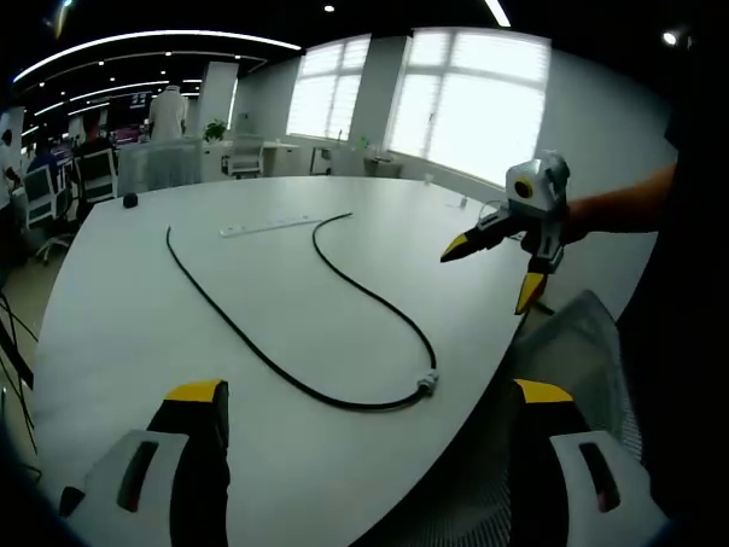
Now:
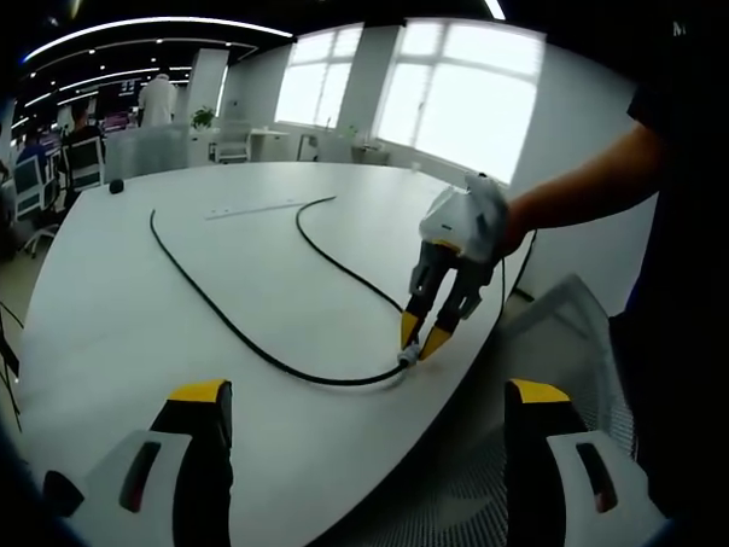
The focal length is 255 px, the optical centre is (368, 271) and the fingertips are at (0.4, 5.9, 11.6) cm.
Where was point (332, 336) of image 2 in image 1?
[352, 358]
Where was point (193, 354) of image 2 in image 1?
[211, 372]
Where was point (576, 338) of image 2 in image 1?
[592, 353]
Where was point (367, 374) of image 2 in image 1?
[387, 399]
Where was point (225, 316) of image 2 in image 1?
[243, 334]
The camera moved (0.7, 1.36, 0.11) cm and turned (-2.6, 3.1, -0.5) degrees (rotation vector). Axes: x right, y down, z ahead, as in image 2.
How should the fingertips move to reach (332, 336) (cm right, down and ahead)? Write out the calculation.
In image 1: (352, 358)
Lens distortion: small
Corrected for the turn = (352, 358) rotated by (2.6, -3.1, 0.5) degrees = (338, 345)
Disparity in y = 345 - 336 = 9 px, too small to triangulate
Depth by eye: about 31.1 cm
Right of the camera: about -4.5 cm
Down from the camera: about 8.1 cm
From the fingertips = (right, down, depth) - fingertips = (-4.5, 8.1, 31.1) - (0.4, 5.9, 11.6) = (-4.9, 2.2, 19.5) cm
Would the fingertips close on that exact spot? no
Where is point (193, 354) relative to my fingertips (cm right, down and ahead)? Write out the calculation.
In image 1: (211, 372)
Lens distortion: too large to triangulate
Depth by eye: about 22.4 cm
Right of the camera: about -19.4 cm
Down from the camera: about 9.2 cm
From the fingertips = (right, down, depth) - fingertips = (-19.4, 9.2, 22.4) - (0.4, 5.9, 11.6) = (-19.8, 3.3, 10.8) cm
Would the fingertips close on that exact spot? no
